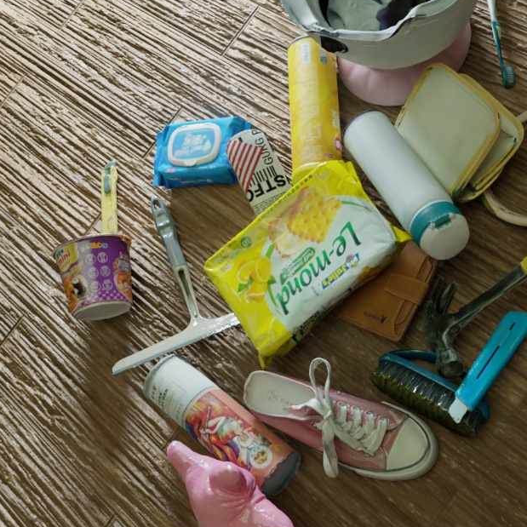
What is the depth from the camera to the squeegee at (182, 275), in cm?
108.5
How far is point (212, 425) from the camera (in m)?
0.933
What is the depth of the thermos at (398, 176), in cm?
94.4
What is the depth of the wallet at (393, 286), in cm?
95.8
